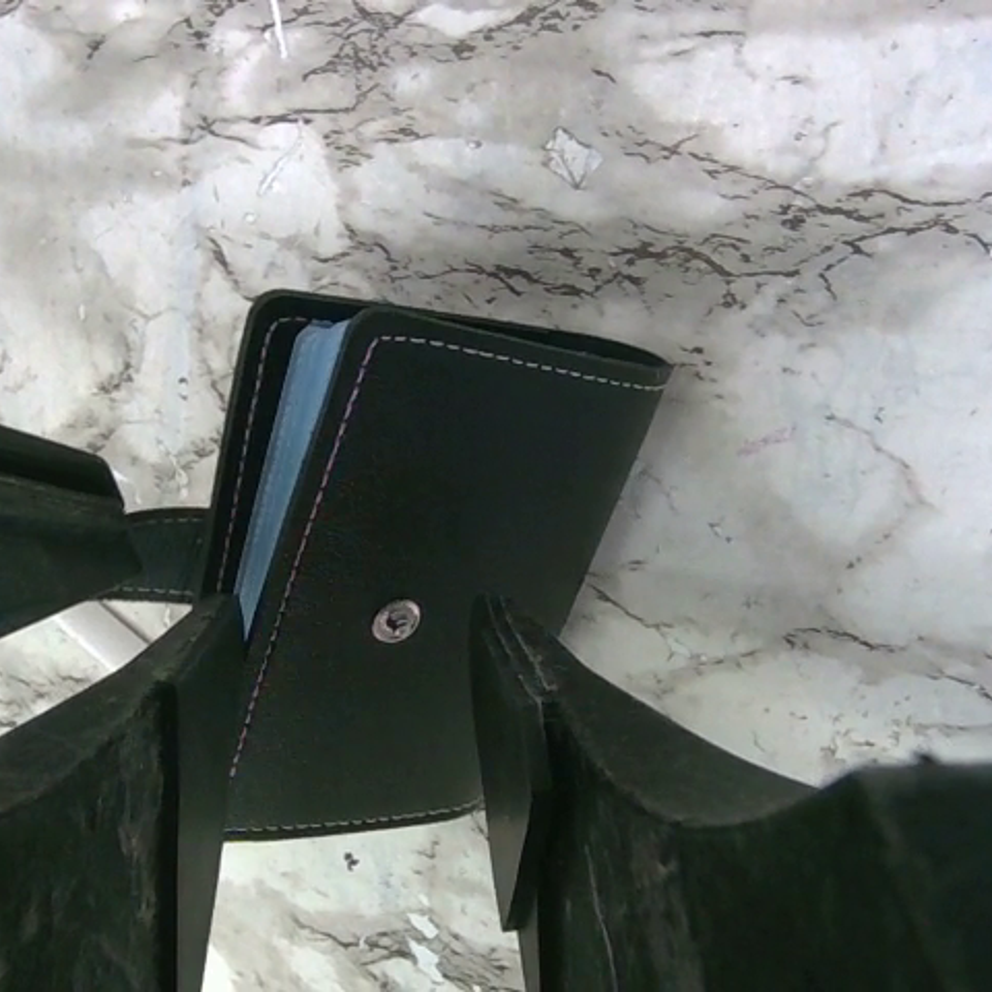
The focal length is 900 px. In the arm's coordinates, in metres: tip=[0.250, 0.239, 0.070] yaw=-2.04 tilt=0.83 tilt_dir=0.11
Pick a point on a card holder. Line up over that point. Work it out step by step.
Card holder: at (449, 559)
Going straight down, the gripper lands at: (360, 612)
Error right in the picture ~ 0.009 m
Error up in the picture ~ 0.008 m
Picture right, in the arm's axes = (cos(yaw), sin(yaw)) = (cos(-2.04), sin(-2.04)) = (-0.452, -0.892)
Picture up, in the arm's axes = (-sin(yaw), cos(yaw)) = (0.892, -0.452)
Move = error right * picture right + error up * picture up = 0.009 * (-0.452, -0.892) + 0.008 * (0.892, -0.452) = (0.003, -0.012) m
New position = tip + move = (0.250, 0.239) + (0.003, -0.012) = (0.253, 0.227) m
Length of the move = sqrt(0.003**2 + (-0.012)**2) = 0.012 m
Lined up to begin with (within 0.02 m)? 0.012 < 0.02, so yes
